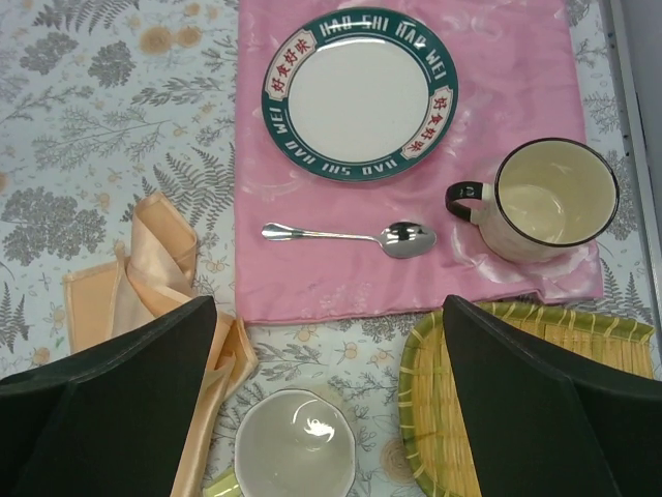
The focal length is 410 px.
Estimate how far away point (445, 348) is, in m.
0.358
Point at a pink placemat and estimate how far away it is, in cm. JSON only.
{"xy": [509, 46], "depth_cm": 41.7}
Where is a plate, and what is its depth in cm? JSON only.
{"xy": [359, 90], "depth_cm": 43.0}
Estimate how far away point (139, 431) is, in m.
0.092
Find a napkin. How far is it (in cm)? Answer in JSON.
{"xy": [116, 297], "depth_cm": 38.7}
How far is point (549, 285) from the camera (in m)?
0.357
